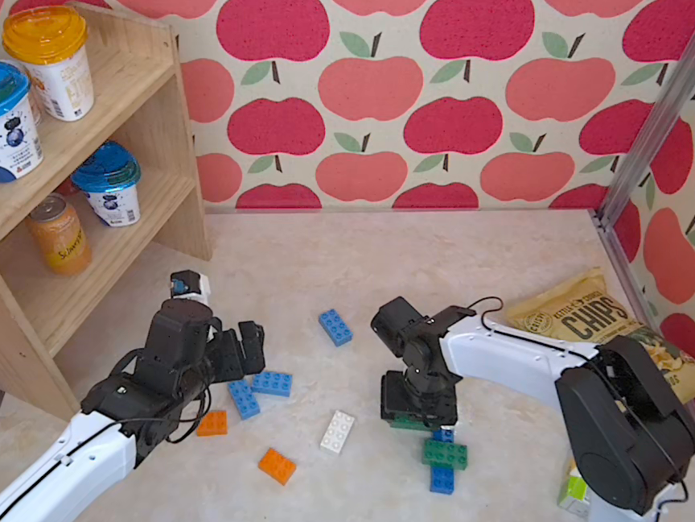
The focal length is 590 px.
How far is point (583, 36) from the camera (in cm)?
98.6
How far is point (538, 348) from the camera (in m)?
0.59
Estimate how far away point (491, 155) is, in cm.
117.8
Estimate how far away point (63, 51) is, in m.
0.66
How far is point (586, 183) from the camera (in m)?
1.22
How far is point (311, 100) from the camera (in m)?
1.08
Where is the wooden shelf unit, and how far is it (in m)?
(34, 274), 0.858 m
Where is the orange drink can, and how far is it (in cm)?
(61, 238), 79.9 cm
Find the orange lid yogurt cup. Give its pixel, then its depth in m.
(49, 38), 0.663 m
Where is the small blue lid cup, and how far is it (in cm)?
(108, 176), 84.9 cm
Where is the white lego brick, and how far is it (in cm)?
(335, 438), 90.4 cm
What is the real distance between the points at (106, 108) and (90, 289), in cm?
25.6
